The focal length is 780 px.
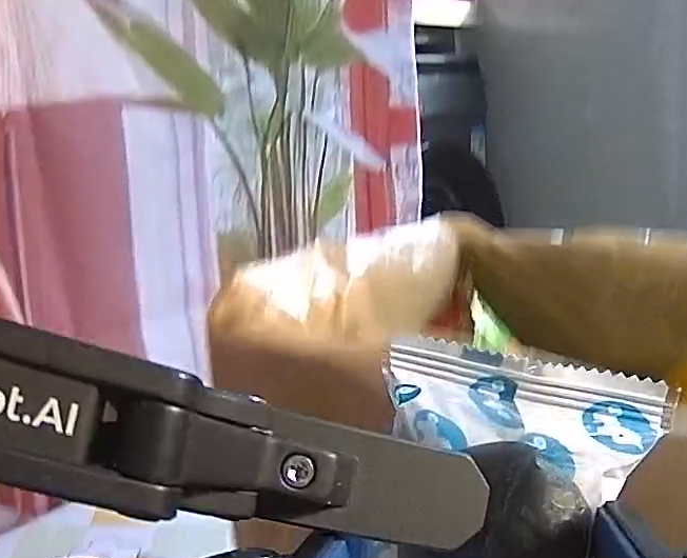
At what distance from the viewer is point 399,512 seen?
4.24 inches

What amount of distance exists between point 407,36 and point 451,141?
0.551 metres

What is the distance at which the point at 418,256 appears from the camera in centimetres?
41.4

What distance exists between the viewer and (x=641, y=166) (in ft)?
4.520

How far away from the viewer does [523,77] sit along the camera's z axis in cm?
148.2

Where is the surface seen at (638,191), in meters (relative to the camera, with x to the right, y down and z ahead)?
(0.545, -0.170, 1.392)

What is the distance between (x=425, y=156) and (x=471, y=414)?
1.194 meters

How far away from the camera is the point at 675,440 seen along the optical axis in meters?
0.180

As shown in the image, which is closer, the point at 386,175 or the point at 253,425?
the point at 253,425

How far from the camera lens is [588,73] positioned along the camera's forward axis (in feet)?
4.596

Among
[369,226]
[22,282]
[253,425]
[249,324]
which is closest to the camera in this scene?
[253,425]

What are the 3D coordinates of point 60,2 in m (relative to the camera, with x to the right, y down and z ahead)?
(-0.228, -0.216, 0.565)

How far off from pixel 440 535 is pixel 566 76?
1443 mm

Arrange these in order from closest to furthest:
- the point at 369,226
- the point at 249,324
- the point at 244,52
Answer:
the point at 249,324 < the point at 244,52 < the point at 369,226

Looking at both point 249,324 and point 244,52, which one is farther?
point 244,52

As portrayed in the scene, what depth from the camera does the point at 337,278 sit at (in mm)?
356

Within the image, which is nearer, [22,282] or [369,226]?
[22,282]

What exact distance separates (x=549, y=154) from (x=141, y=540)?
117.9 centimetres

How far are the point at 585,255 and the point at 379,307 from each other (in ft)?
0.374

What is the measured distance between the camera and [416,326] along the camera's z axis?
40.4cm

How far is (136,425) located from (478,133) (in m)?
1.452

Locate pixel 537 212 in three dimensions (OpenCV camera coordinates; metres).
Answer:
(0.382, -0.135, 1.525)

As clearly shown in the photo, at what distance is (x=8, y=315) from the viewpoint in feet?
1.892
